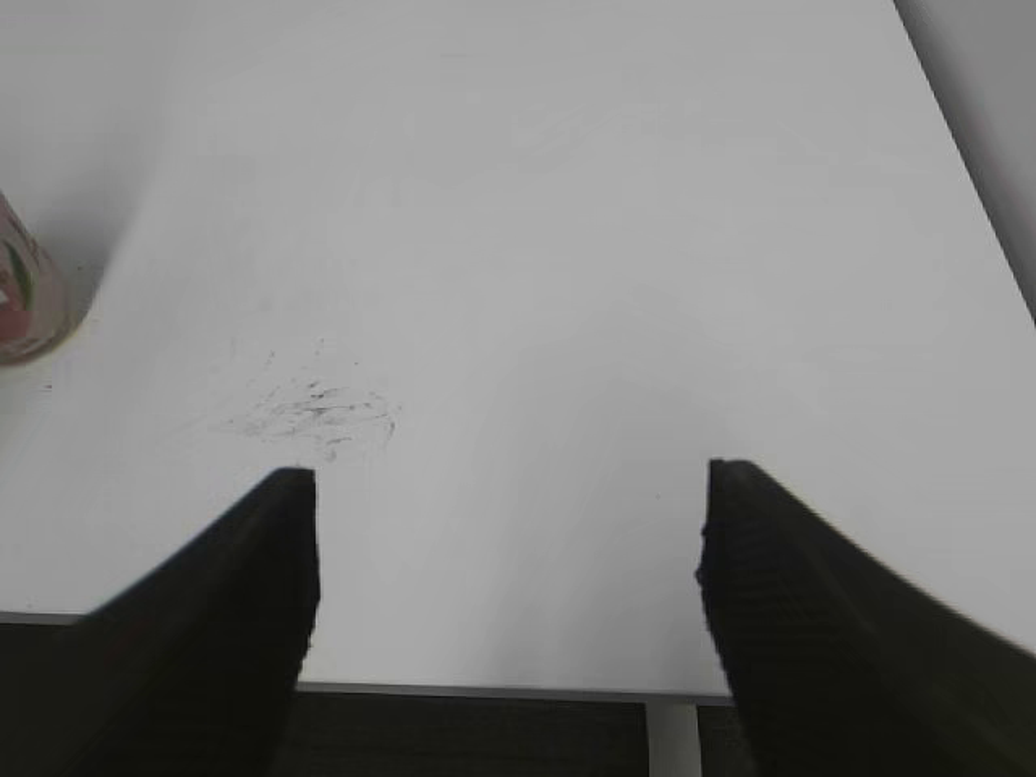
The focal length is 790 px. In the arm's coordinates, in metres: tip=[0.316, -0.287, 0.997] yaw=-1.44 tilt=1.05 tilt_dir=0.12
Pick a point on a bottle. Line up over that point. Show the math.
Bottle: pixel (34, 295)
Where the gripper would land: (495, 772)
Gap right in the image ≈ -0.224 m
Gap up in the image ≈ 0.206 m
Image right, in the arm's axes = (cos(yaw), sin(yaw)) = (cos(-1.44), sin(-1.44)) = (0.130, -0.991)
Image up, in the arm's axes = (-sin(yaw), cos(yaw)) = (0.991, 0.130)
Move = gap right · image right + gap up · image up = -0.224 · (0.130, -0.991) + 0.206 · (0.991, 0.130) = (0.175, 0.249) m
New position = tip + move = (0.316, -0.287) + (0.175, 0.249) = (0.491, -0.038) m
Distance to move = √(0.175² + 0.249²) = 0.304 m
Lined up before the move (within 0.02 m)? 0.304 ≥ 0.02, so no
